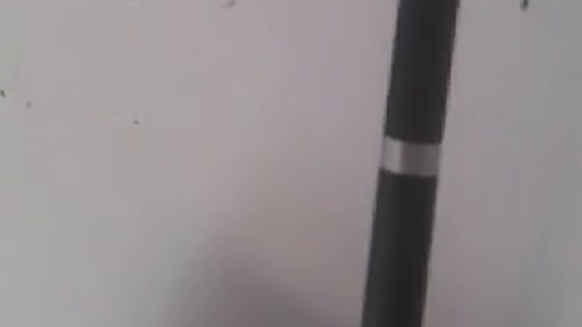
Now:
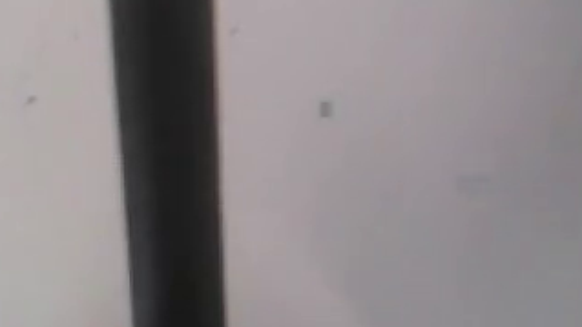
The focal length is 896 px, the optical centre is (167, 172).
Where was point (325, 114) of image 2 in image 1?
[525, 8]
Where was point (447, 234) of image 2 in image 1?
out of view
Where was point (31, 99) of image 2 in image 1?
[231, 4]
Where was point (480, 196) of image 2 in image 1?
out of view
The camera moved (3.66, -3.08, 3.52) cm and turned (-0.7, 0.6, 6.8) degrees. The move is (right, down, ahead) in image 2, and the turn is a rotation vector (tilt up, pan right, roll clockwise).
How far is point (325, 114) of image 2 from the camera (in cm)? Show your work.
Match in image 1: (525, 8)
Lens distortion: small
Corrected for the turn = (525, 8) rotated by (0.7, -0.6, -6.8) degrees = (493, -43)
Disparity in x = 493 - 325 = 168 px
Pixels from centre = 493 - 167 = 326 px
Depth = (focal length * move right - pixels from centre * move ahead) / disparity = (896 * 3.66 - 326 * 3.52) / 168 = (3279.36 - 1147.52) / 168 = 2131.84 / 168 = 12.7 cm
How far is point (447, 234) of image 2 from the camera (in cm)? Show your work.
Match in image 1: out of view, so can't triangulate
Depth: about 12.0 cm
